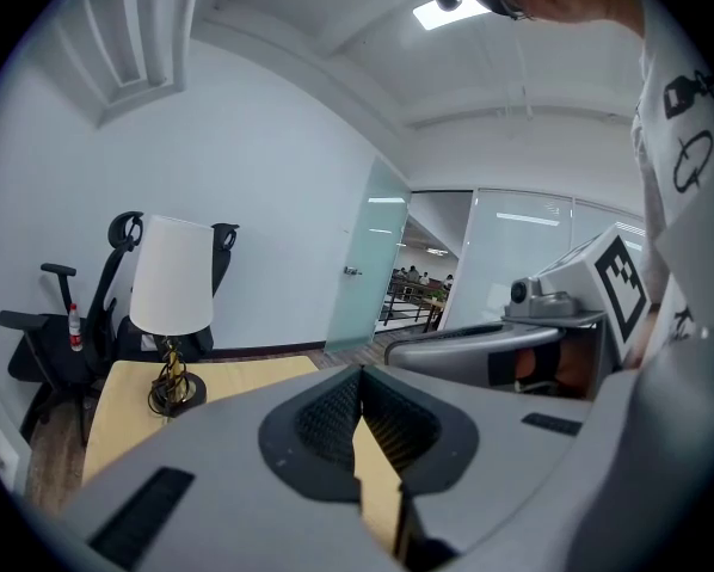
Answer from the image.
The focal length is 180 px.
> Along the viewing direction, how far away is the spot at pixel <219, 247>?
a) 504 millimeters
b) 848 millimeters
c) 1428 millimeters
b) 848 millimeters
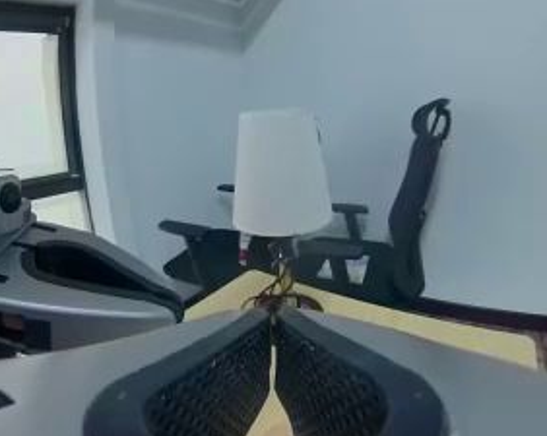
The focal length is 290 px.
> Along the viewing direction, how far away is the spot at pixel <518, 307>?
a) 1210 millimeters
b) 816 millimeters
a) 1210 millimeters
